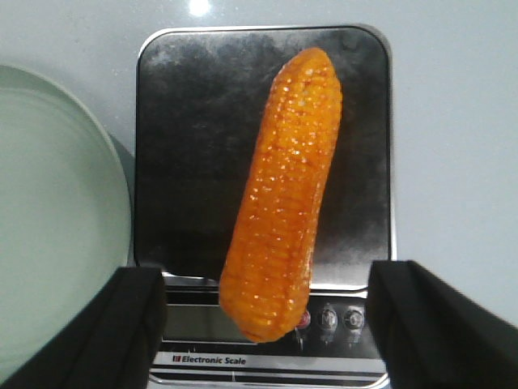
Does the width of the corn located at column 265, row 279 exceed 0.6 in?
yep

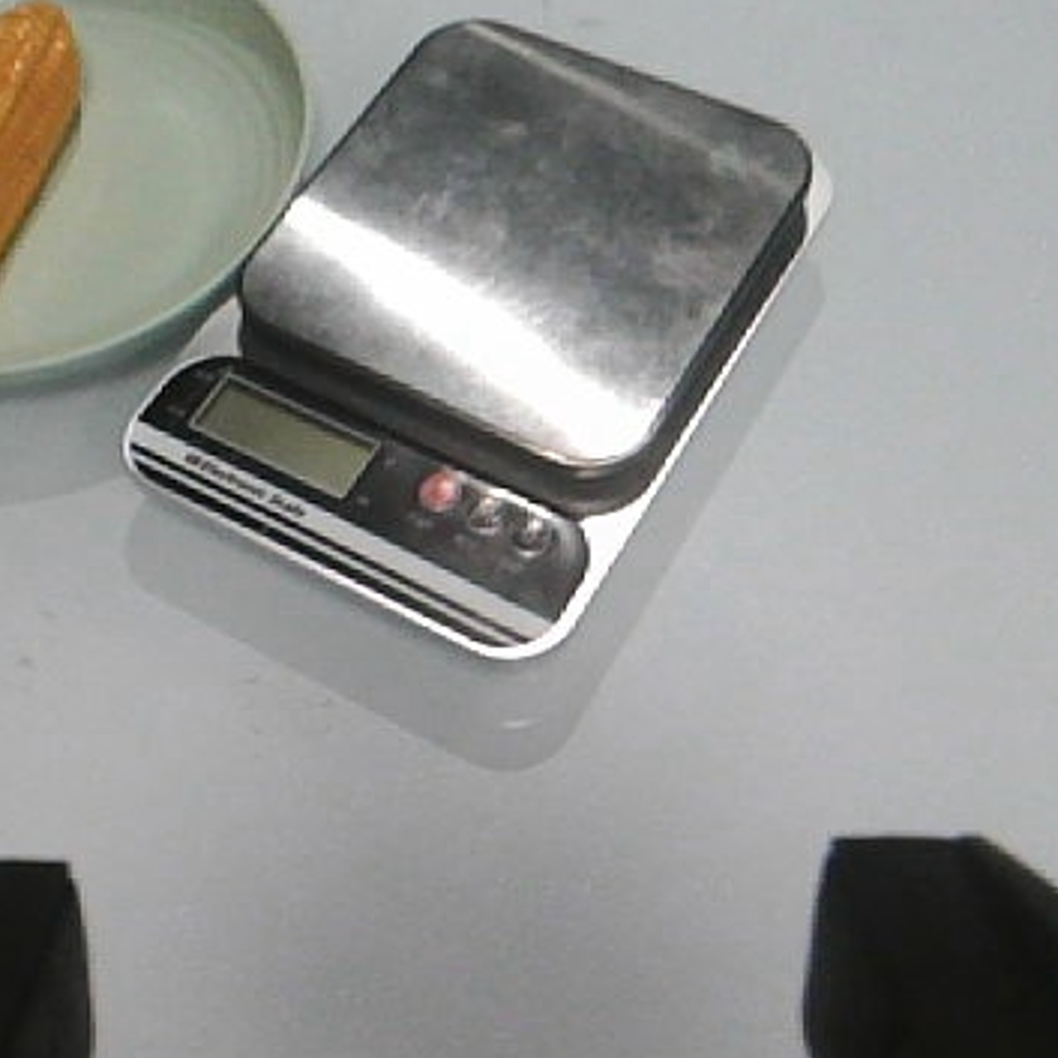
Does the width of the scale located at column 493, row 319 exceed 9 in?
nope

